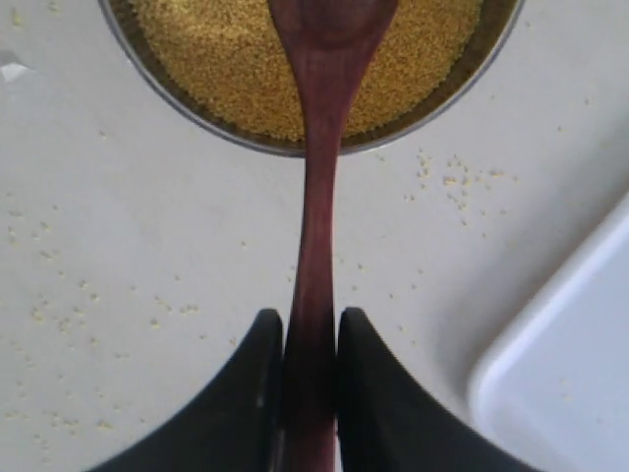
nearer the camera? the spot at pixel (74, 253) or the spot at pixel (164, 438)
The spot at pixel (164, 438).
Which is closer: the spot at pixel (264, 57), the spot at pixel (321, 62)?
The spot at pixel (321, 62).
Camera distance of the spot at pixel (251, 195) in cm? No need to be exact. Write numbers in words.
Twenty-two centimetres.
